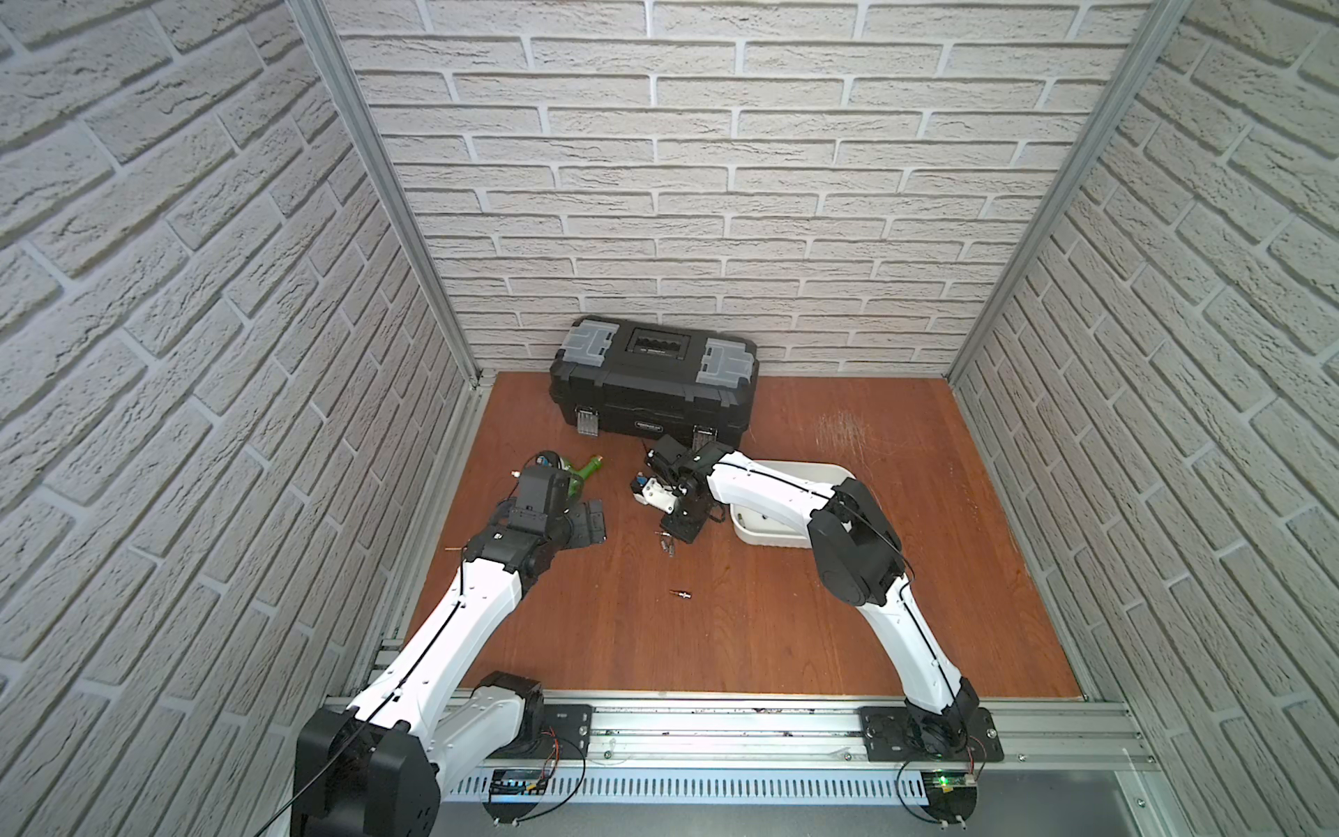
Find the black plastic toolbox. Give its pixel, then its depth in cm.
(630, 378), 98.5 cm
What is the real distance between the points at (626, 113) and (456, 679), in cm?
82.4
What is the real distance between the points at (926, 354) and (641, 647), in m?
0.932
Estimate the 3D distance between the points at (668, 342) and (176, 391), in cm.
72.7
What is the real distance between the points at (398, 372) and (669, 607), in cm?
66.5
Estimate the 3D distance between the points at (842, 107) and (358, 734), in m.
1.002
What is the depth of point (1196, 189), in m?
0.669
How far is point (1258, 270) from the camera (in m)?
0.590
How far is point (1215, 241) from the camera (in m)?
0.638
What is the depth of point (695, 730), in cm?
76.9
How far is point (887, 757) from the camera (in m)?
0.742
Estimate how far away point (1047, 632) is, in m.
0.849
